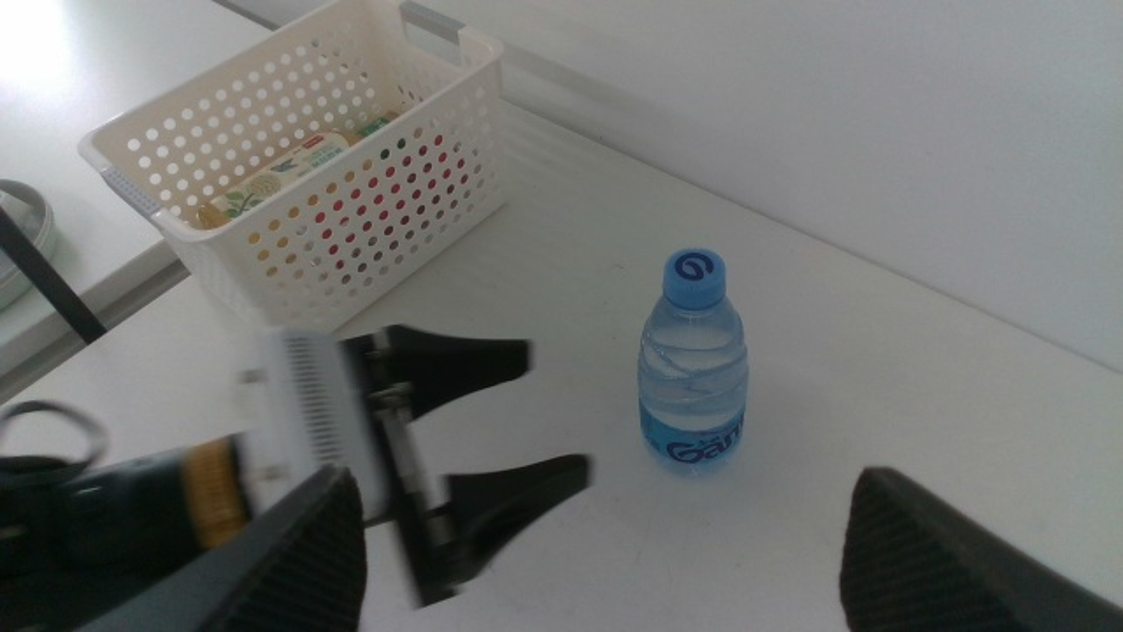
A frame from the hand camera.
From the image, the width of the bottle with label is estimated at 60mm.
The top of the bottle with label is 174mm above the tabletop.
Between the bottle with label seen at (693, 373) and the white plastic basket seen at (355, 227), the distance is 274mm.
